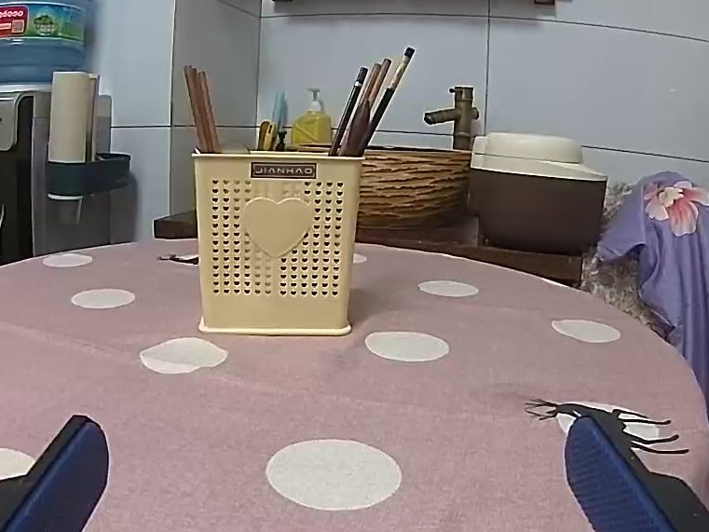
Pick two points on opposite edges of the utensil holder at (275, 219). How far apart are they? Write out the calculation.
True size ≈ 13.0 cm
Edge pixels: (199, 242), (353, 245)
Size in pixels = sqrt((353 - 199)^2 + (245 - 242)^2) = 154 px
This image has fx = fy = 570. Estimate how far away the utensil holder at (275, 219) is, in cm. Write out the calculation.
Distance from the camera = focal length * true size / size in pixels = 570 * 13.0 / 154 = 48.1 cm
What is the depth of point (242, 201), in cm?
46.5
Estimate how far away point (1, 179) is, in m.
0.924
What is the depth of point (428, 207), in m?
1.028
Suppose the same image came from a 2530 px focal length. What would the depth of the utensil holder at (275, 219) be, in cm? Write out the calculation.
Distance from the camera = focal length * true size / size in pixels = 2530 * 13.0 / 154 = 213.6 cm
